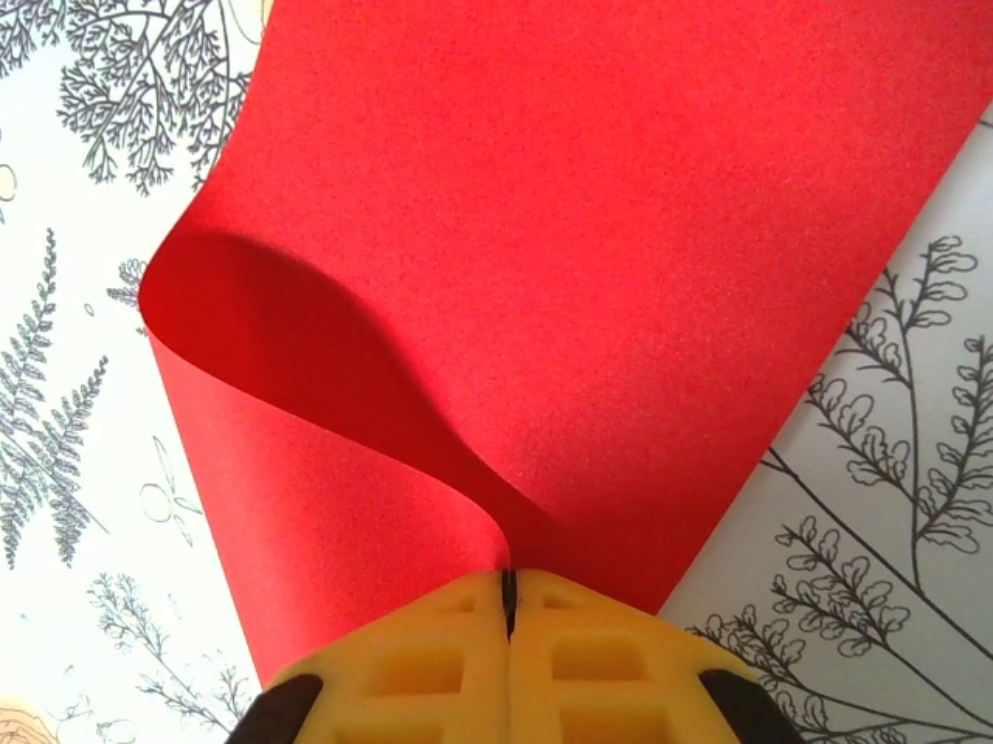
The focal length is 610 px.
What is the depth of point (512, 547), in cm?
9.2
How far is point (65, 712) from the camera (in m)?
0.138
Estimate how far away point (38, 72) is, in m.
0.117
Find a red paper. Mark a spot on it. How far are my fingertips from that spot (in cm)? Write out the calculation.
Where the fingertips would meet: pixel (508, 602), depth ≈ 9.3 cm
Red paper: pixel (508, 278), depth ≈ 8.8 cm
Ahead = object depth − fingertip depth = 8.8 − 9.3 = -0.5 cm
Right of the fingertips ≈ 0.0 cm
Down from the fingertips ≈ -4.9 cm
Straight-line distance = √(ahead² + right² + down²) = √((-0.5)² + 0.0² + (-4.9)²) = 4.9 cm
